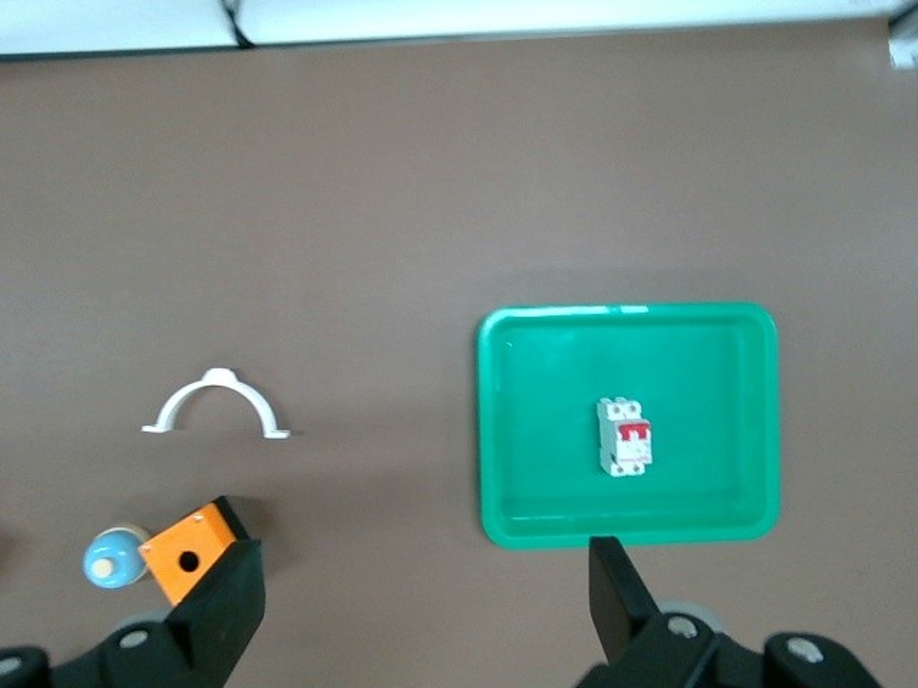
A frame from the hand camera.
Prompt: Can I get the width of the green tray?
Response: 328 millimetres

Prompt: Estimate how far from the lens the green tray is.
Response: 632 millimetres

